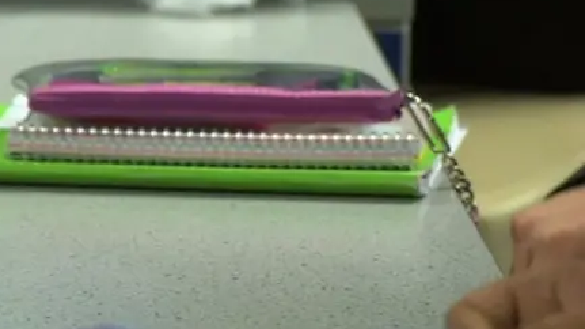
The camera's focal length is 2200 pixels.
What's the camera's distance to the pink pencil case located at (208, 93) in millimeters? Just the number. 1165
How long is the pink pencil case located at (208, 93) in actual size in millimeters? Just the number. 207
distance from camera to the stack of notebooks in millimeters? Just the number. 1172
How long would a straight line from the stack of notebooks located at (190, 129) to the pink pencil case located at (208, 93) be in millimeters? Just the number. 22
